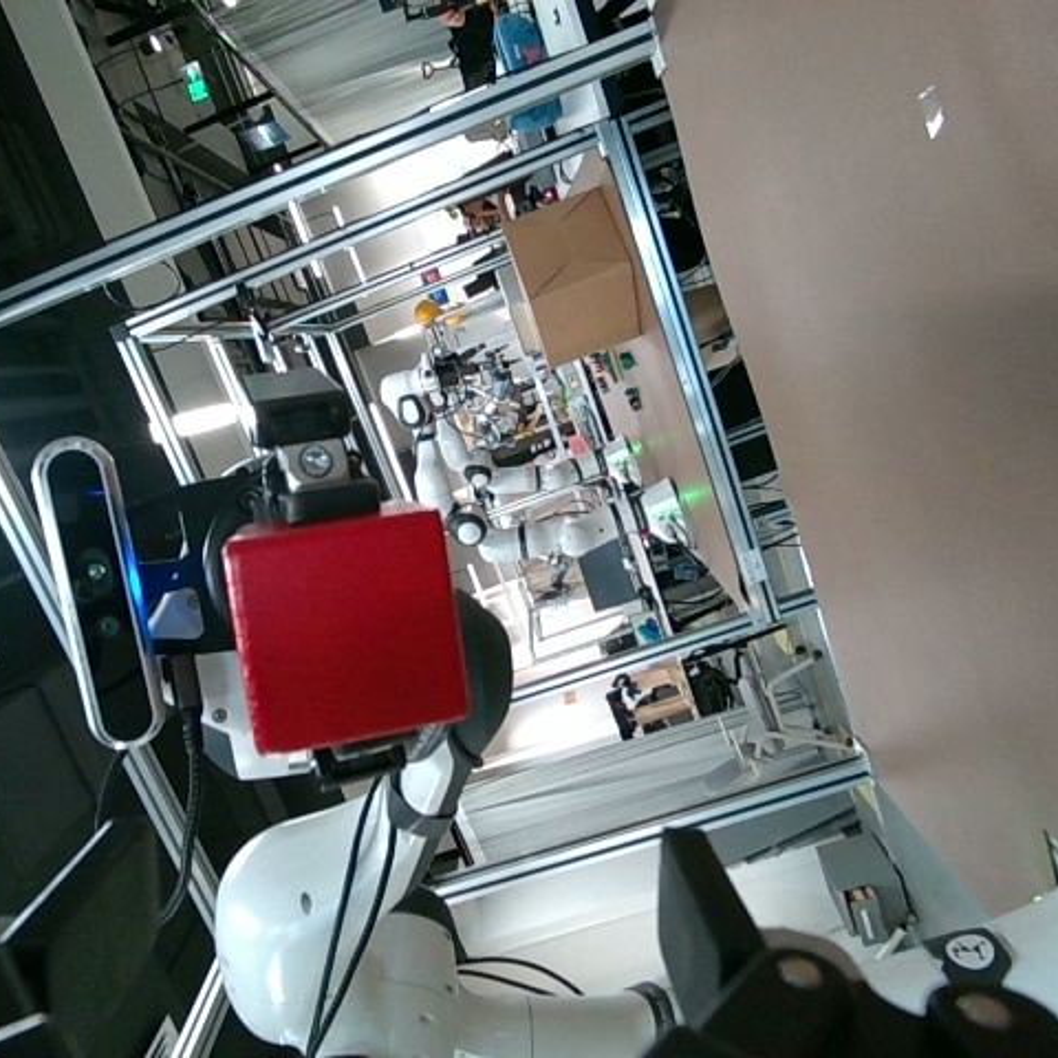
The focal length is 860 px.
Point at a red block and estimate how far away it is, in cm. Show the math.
Pixel: (340, 605)
Edge pixels: (329, 522), (364, 740)
Apparent span = sqrt((364 - 329)^2 + (740 - 522)^2) = 221 px
Physical span ≈ 5.6 cm
Depth = focal length * physical span / apparent span = 860 * 5.6 / 221 = 21.8 cm
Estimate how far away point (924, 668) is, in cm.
95.5
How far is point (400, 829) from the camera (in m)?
0.525
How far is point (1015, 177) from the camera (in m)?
0.506
